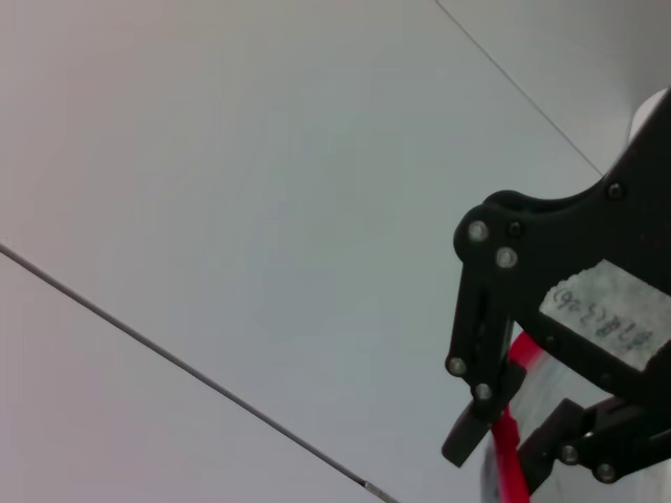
| the spot at pixel 179,353 depth from viewpoint | 35.4 centimeters. |
| farthest of the spot at pixel 127,156 and the spot at pixel 41,380 | The spot at pixel 127,156. |
| the spot at pixel 41,380–the spot at pixel 272,305 distance | 13.6 centimeters. |
